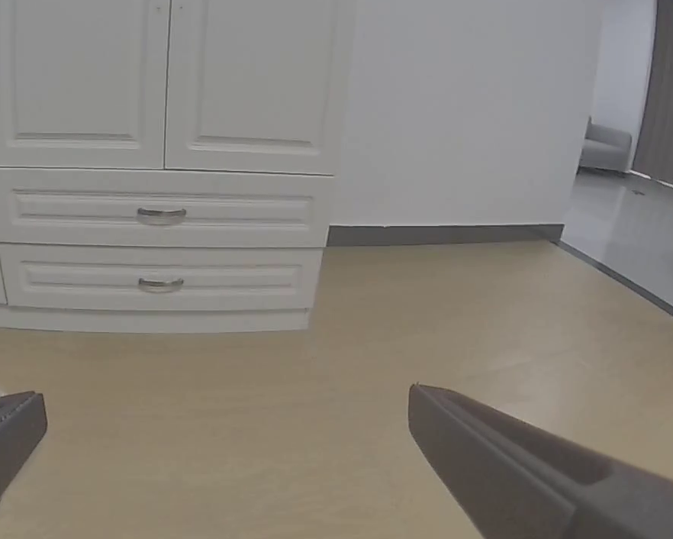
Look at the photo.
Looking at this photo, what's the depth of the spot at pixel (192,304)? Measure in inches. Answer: Approx. 37.5 inches.
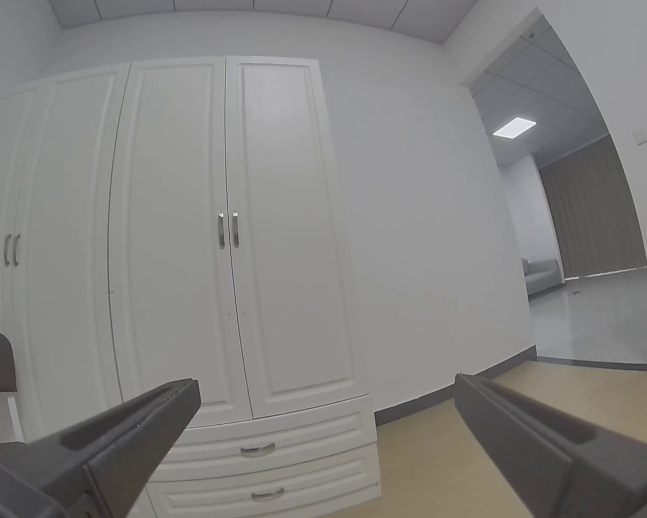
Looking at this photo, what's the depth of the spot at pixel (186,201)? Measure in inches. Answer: Approx. 32.7 inches.
